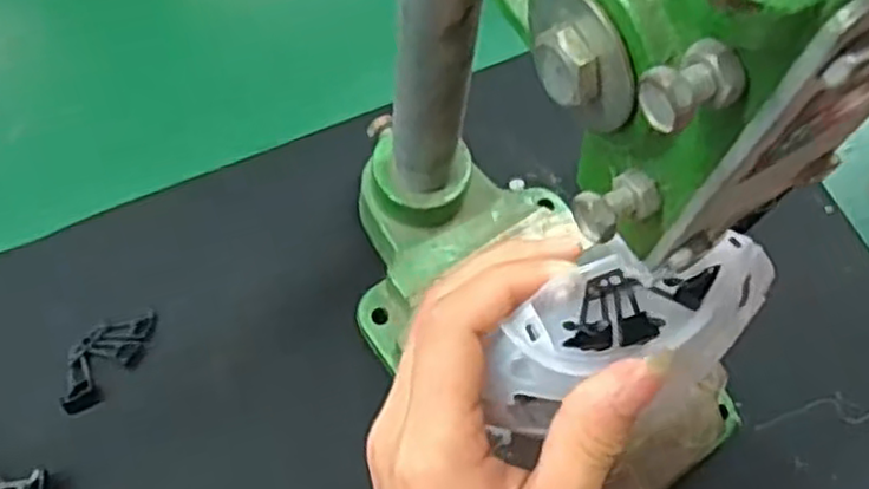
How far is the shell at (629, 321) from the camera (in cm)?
26.1
